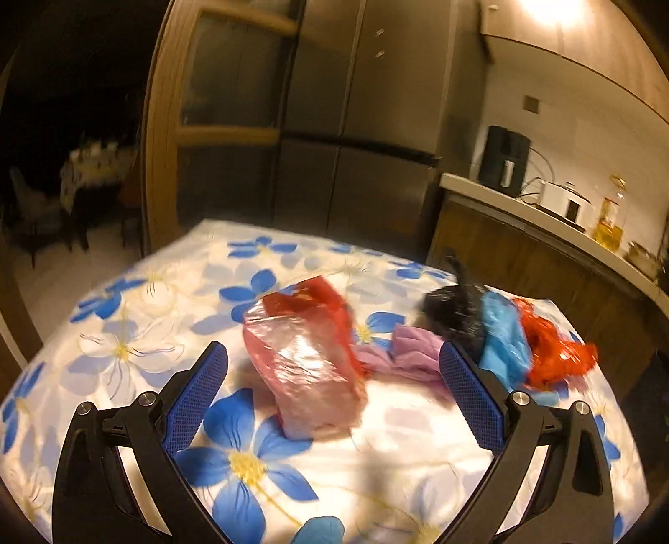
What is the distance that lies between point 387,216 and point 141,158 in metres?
0.931

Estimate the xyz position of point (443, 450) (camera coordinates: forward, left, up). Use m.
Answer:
(0.142, -0.080, -0.128)

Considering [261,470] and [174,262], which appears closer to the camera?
[261,470]

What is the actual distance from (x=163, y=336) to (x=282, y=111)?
1157mm

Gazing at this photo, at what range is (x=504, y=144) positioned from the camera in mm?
832

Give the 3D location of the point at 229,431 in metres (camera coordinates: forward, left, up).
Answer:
(0.131, 0.065, -0.099)

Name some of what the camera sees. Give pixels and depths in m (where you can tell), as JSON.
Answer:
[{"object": "blue bag", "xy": [502, 335], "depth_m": 0.181}, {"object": "purple bag", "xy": [414, 356], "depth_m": 0.185}, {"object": "red bag", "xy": [552, 352]}, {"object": "blue-flower cloth", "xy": [126, 347], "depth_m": 0.155}, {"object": "pink-and-red bag", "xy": [310, 360], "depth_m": 0.140}, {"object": "black bag", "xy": [456, 310], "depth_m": 0.203}]

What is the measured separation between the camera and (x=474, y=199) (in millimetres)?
753

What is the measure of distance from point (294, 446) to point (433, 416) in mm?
108

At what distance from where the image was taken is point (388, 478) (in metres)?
0.122

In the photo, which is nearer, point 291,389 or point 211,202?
point 291,389

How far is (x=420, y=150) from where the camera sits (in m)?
0.698

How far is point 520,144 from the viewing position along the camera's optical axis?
2.646 feet

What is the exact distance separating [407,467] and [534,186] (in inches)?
51.56

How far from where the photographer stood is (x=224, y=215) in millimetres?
1096

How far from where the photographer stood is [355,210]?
2.991ft

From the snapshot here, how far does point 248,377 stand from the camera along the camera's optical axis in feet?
0.568

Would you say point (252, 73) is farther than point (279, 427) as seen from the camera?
Yes
